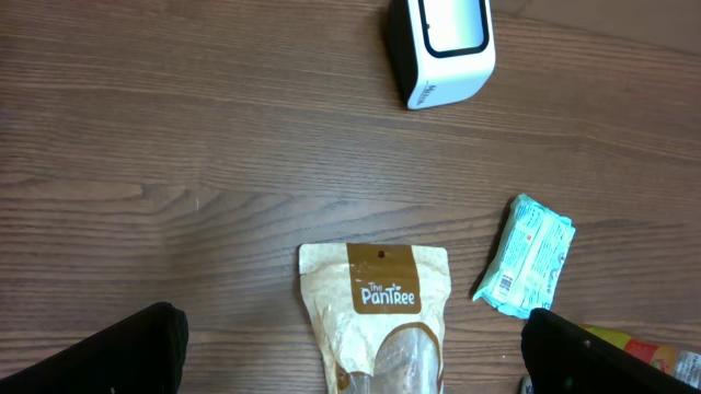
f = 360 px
Please estimate the real-world length of the teal packet at (519, 282), taking its longest visible dimension.
Answer: 118 millimeters
Measure the width of the teal packet at (519, 282) from the image.
Answer: 71 millimeters
